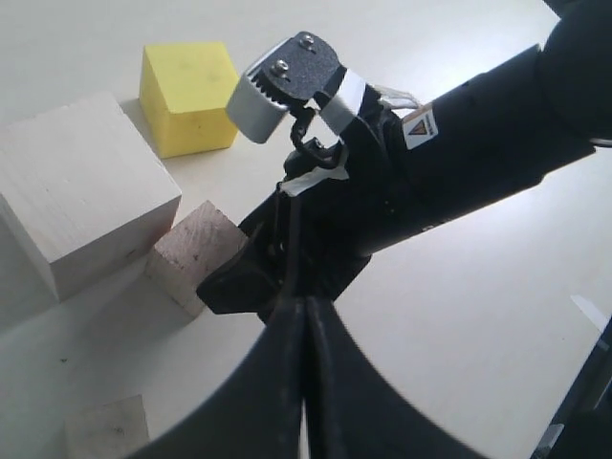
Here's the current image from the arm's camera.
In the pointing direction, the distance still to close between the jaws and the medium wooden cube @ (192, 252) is 163mm.
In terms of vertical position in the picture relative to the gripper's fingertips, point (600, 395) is further down.
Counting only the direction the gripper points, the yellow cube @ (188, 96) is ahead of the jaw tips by 238mm.
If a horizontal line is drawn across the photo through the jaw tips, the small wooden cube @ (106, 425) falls below it.
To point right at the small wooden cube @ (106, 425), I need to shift 105mm to the left and 122mm down.
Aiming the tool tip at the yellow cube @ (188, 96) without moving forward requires 83mm to the left and 29mm up.
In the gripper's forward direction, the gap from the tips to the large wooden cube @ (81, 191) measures 141mm.
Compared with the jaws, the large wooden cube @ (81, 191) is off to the left.
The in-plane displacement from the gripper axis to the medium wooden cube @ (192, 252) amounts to 71mm to the left and 57mm down.
